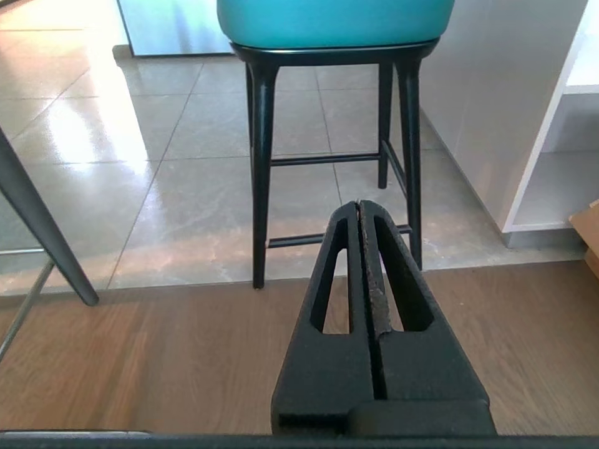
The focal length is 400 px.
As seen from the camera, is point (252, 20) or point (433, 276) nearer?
point (252, 20)

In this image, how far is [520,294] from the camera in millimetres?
937

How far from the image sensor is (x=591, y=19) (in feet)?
2.13

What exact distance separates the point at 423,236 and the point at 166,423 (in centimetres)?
77.2

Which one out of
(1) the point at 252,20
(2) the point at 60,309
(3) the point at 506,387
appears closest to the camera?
(1) the point at 252,20

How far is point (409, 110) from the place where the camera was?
2.526 feet

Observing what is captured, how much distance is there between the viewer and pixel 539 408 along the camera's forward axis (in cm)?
73.1

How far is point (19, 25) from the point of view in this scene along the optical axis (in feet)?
9.73

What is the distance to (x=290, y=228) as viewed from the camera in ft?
3.81

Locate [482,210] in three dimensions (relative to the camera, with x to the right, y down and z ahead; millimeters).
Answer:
(558, -43, 1193)

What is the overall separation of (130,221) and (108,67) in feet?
4.76

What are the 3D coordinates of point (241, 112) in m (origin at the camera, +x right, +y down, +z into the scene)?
(-0.249, -0.484, 1.763)

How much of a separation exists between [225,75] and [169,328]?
157.0 centimetres

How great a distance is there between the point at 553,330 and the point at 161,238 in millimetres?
1012

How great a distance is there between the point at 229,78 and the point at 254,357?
162.8cm

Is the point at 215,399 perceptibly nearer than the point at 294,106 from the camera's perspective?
Yes

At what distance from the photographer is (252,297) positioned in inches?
38.39

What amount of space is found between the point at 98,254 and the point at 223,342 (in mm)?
470

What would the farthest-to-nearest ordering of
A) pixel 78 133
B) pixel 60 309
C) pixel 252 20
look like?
1. pixel 78 133
2. pixel 60 309
3. pixel 252 20

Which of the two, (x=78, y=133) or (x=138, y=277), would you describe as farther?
(x=78, y=133)

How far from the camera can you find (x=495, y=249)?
3.482 ft

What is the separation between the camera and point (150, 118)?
1.75 m

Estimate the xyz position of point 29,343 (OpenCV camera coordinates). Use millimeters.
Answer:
(-582, 257, 904)
